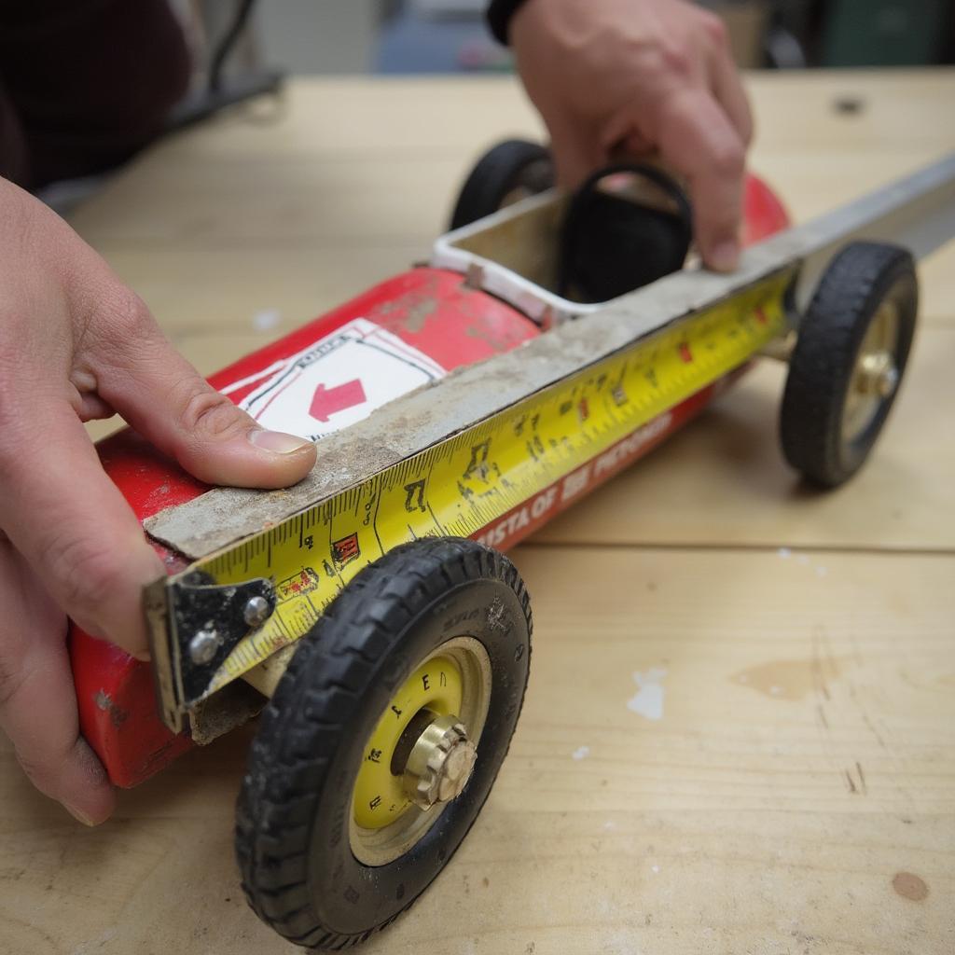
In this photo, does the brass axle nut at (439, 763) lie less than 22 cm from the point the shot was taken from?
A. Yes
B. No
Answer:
B
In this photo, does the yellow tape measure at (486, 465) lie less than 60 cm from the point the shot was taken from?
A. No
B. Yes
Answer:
B
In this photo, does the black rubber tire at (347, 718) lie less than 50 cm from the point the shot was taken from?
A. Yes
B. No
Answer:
A
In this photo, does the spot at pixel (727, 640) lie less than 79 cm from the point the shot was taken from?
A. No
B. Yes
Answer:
B
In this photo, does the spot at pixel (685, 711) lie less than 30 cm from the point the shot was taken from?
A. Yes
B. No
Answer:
B
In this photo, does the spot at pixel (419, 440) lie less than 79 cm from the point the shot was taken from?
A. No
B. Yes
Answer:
B
